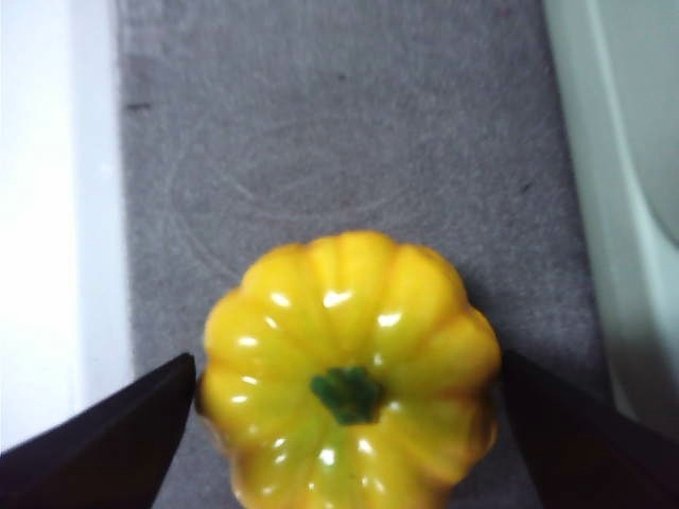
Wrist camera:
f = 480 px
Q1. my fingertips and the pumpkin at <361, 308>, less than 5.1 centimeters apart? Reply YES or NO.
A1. YES

